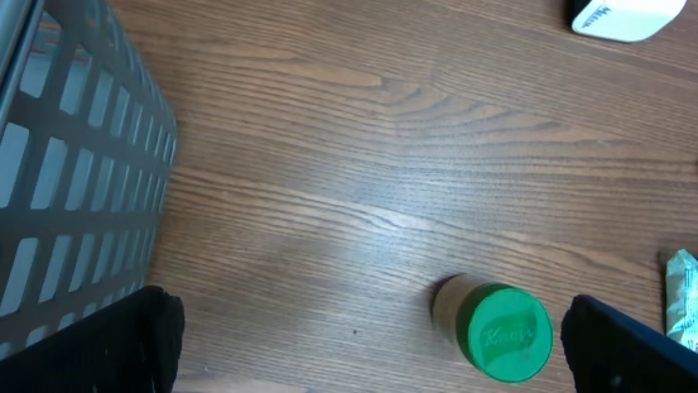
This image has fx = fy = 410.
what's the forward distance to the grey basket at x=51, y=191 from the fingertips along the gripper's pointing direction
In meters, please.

approximately 0.058 meters

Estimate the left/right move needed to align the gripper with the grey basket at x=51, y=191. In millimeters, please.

left 115 millimeters

